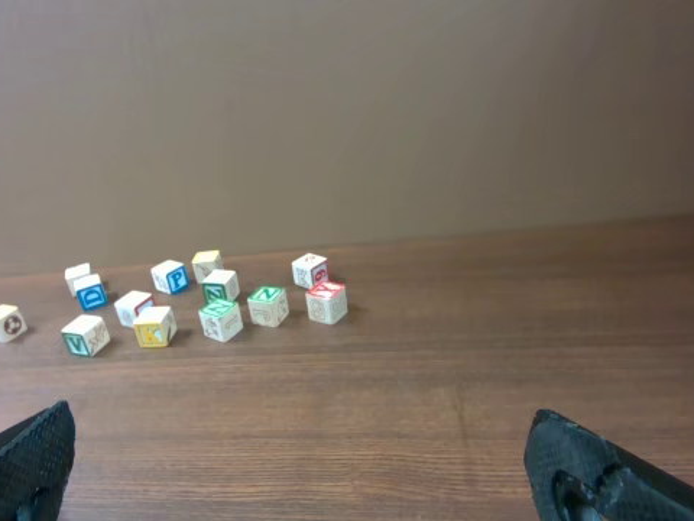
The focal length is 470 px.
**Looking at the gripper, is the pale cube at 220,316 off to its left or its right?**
left

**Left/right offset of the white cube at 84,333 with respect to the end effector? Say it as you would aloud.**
left by twenty-two centimetres

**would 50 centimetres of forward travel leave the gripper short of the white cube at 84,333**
no

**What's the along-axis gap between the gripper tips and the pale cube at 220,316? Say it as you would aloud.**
thirty-two centimetres

